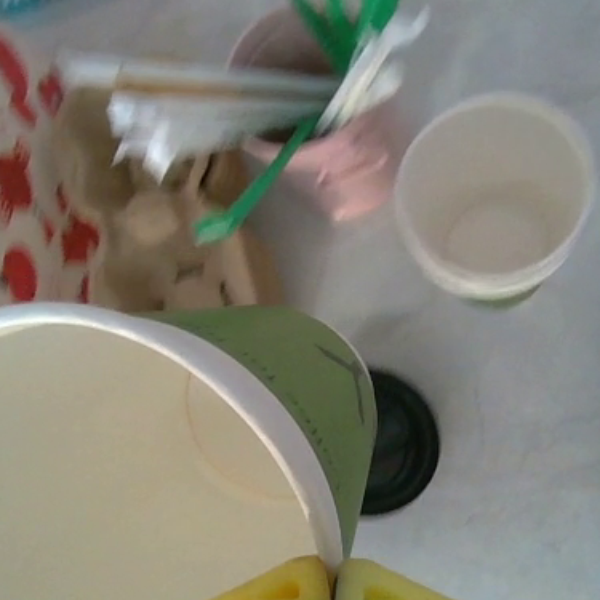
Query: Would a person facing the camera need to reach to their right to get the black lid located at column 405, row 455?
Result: No
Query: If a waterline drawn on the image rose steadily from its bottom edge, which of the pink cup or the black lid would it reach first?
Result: The black lid
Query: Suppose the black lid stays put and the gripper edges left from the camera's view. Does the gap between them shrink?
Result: No
